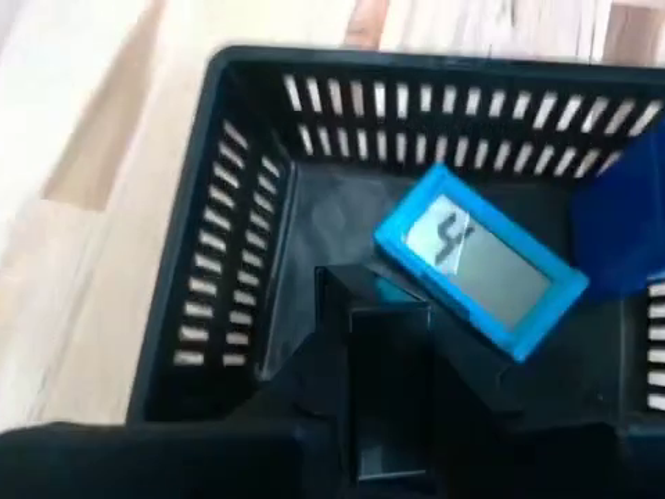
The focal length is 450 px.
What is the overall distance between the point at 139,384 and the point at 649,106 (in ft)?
0.488

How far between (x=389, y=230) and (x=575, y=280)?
59 millimetres

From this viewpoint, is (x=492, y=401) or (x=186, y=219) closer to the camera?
(x=492, y=401)

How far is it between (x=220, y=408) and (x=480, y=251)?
9.5 cm

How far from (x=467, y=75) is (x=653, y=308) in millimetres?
92

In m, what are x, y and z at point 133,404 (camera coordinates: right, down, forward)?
(-0.048, 0.038, 0.110)

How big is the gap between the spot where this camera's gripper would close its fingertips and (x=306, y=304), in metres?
0.057

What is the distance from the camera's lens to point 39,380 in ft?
0.565

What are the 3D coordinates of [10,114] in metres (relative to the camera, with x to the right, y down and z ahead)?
(-0.143, -0.060, 0.202)

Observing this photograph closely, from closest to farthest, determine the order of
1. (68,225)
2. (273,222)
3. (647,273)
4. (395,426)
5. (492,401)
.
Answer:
1. (492,401)
2. (395,426)
3. (647,273)
4. (273,222)
5. (68,225)

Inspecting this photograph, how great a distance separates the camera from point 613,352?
0.463 feet

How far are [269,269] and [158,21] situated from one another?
129mm

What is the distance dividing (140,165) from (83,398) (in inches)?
3.65

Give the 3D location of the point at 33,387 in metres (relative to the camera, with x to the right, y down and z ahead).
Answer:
(-0.113, 0.052, 0.172)

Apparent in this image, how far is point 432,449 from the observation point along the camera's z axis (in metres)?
0.084

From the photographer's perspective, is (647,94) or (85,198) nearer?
(647,94)

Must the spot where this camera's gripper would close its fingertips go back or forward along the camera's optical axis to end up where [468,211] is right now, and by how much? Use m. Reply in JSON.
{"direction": "forward", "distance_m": 0.036}

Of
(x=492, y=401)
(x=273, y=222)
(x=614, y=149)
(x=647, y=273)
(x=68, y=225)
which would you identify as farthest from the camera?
(x=68, y=225)

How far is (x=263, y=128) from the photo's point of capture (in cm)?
14.7

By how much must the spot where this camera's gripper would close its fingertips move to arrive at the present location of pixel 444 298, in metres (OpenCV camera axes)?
(0.022, -0.003, 0.035)

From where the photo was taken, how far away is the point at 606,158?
13.7 cm

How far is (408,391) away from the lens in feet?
0.285

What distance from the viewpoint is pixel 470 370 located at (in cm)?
7.2

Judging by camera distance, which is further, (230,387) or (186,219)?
(230,387)

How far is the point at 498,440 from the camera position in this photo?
0.057 metres

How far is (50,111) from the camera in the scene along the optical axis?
0.199 meters

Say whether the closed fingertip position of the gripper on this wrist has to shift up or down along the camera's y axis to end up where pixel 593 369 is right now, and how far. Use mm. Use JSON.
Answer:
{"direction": "down", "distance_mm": 20}
